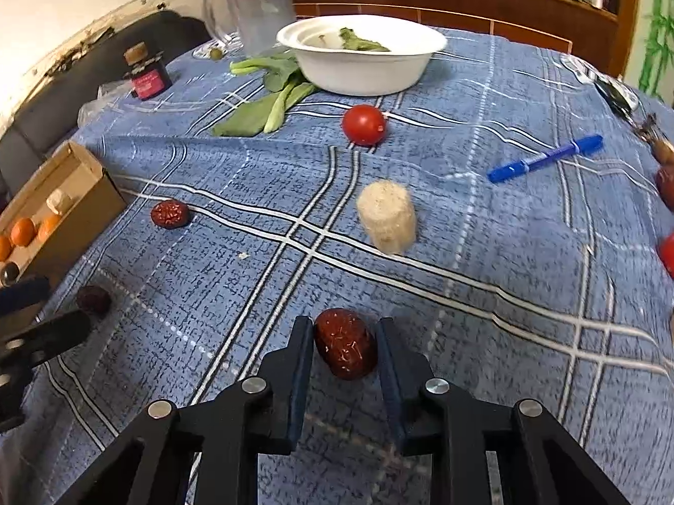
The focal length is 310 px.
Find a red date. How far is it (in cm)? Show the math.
Position in the image: (345, 344)
Edges: (320, 355), (370, 331)
Span in pixels = sqrt((370 - 320)^2 + (355 - 331)^2) = 55 px
Real span ≈ 2.1 cm
Depth = focal length * real span / span in pixels = 310 * 2.1 / 55 = 11.8 cm
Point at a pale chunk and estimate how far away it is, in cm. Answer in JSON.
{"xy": [387, 216], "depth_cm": 13.5}
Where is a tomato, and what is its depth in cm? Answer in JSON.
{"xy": [364, 125], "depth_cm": 19.7}
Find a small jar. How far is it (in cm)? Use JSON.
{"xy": [147, 77], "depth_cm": 34.9}
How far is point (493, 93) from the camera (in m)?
0.24
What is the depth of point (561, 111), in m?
0.22
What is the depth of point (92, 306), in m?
0.15
